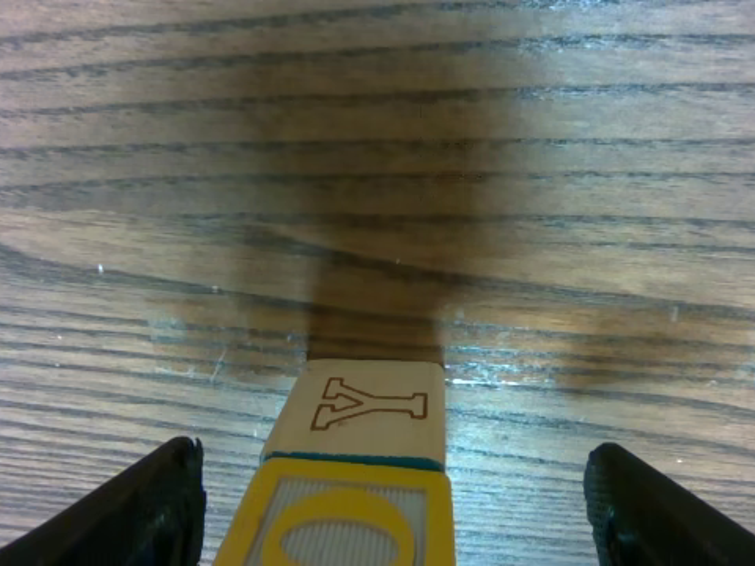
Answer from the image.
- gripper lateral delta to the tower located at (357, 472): left by 0.8 centimetres
